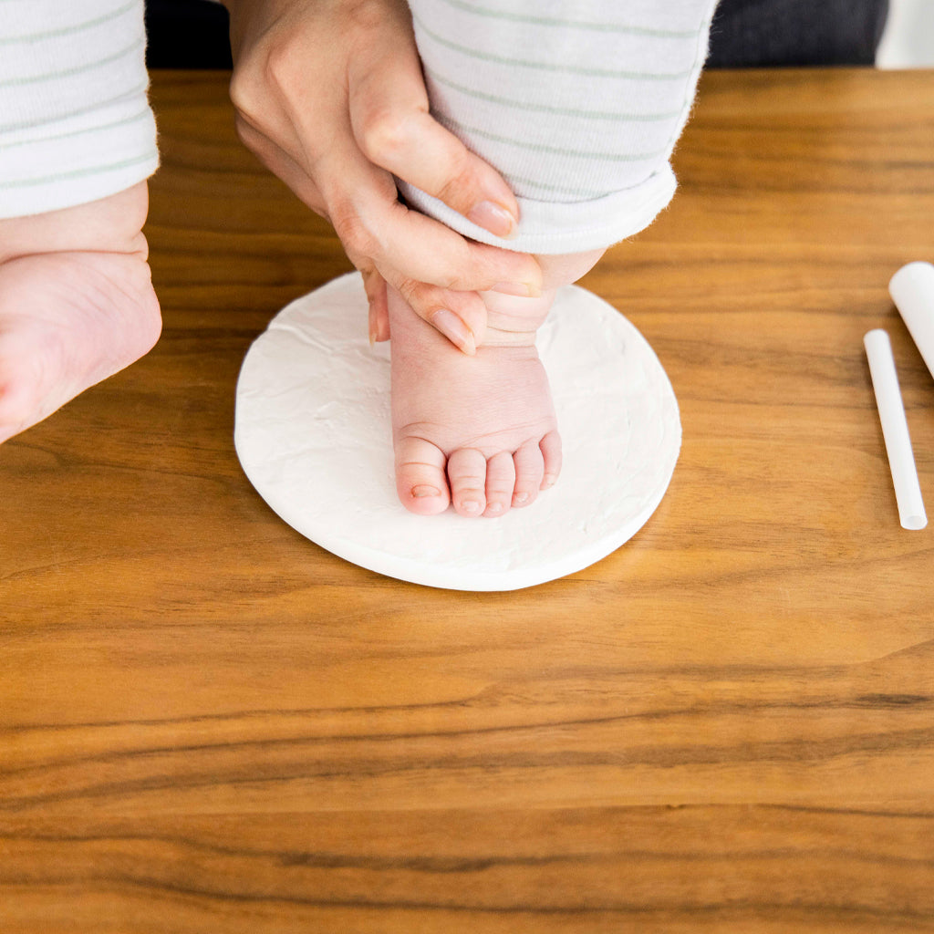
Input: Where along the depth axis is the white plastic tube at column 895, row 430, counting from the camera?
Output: approx. 43.1 cm
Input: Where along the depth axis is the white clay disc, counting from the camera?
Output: approx. 41.7 cm
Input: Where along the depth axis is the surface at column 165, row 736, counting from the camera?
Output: approx. 35.5 cm
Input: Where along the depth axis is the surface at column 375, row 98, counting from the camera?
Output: approx. 36.3 cm
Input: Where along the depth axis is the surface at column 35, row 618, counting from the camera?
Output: approx. 37.6 cm
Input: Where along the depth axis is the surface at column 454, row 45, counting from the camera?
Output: approx. 34.9 cm
